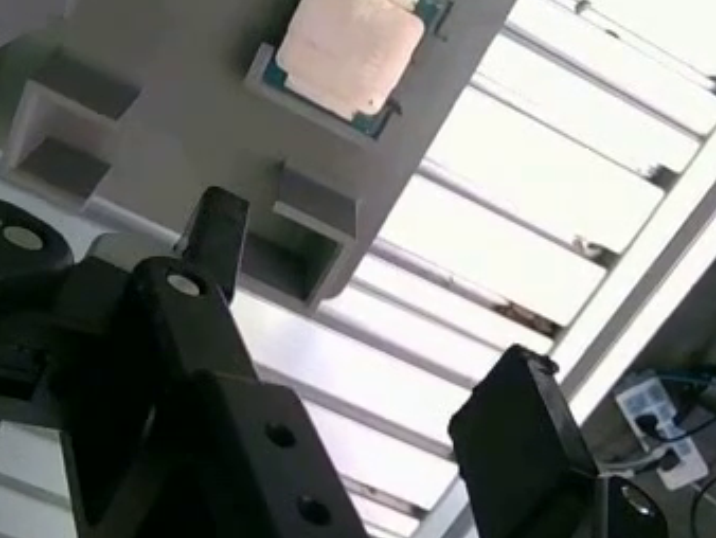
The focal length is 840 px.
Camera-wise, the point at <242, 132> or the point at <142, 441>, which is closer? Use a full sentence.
Of the point at <242, 132> and the point at <142, 441>, nearest the camera position is the point at <142, 441>.
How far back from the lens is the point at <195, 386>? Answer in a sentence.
The distance from the camera to the point at <195, 386> comes out to 0.088 meters.
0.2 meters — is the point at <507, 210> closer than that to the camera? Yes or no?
No
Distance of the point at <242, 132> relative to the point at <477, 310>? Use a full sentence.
The real-world distance between the point at <477, 310> and the point at <242, 132> is approximately 0.129 meters.
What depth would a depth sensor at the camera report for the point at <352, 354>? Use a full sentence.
The camera sees the point at <352, 354> at a depth of 0.382 meters.
